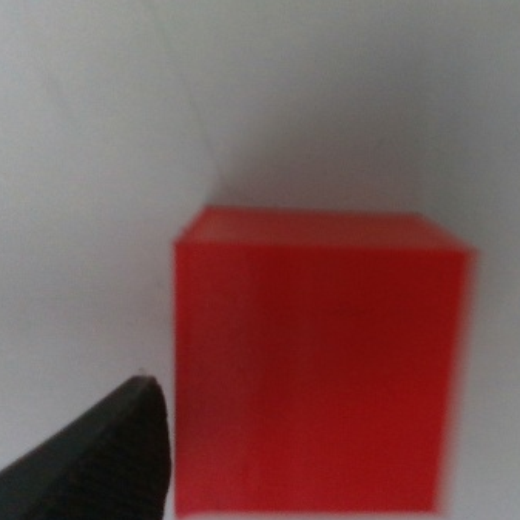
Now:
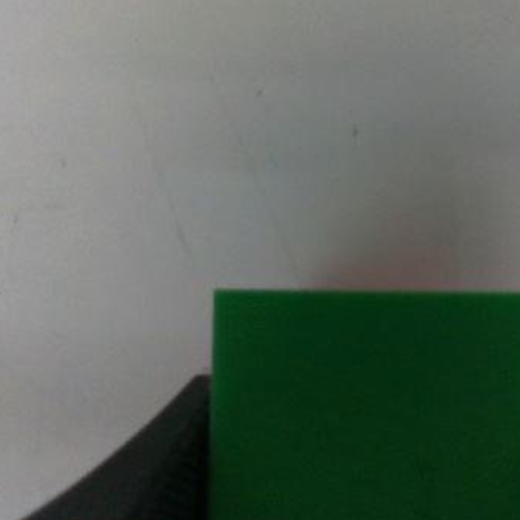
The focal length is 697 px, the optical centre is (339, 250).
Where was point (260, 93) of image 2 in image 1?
out of view
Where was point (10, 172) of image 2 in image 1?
out of view
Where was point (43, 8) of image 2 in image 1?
out of view
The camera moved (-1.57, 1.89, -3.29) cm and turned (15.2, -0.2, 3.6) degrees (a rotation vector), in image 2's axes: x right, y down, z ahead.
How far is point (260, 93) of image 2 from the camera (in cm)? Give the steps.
Same point in image 1: out of view, so can't triangulate
Depth ≈ 20.1 cm
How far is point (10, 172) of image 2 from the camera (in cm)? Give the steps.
Same point in image 1: out of view, so can't triangulate
Depth ≈ 19.4 cm
